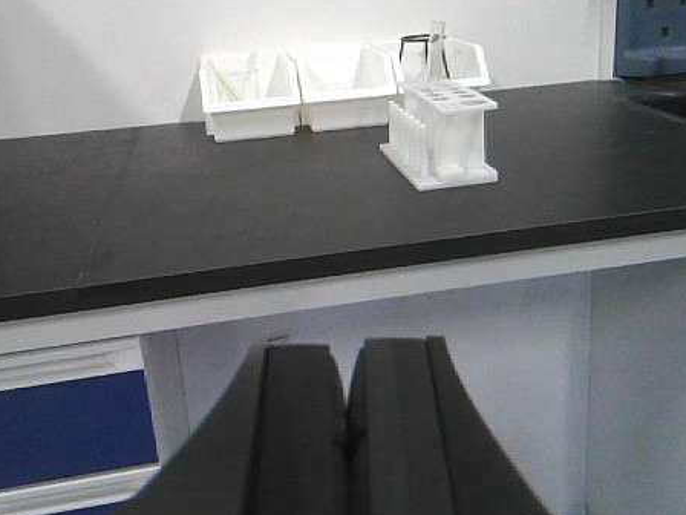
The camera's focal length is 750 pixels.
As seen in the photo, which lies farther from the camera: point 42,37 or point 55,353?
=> point 42,37
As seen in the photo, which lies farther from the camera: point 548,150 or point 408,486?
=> point 548,150
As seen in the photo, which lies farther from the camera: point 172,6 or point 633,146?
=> point 172,6
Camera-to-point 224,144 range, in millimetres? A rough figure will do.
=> 1187
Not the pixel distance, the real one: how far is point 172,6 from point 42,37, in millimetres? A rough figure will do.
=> 231
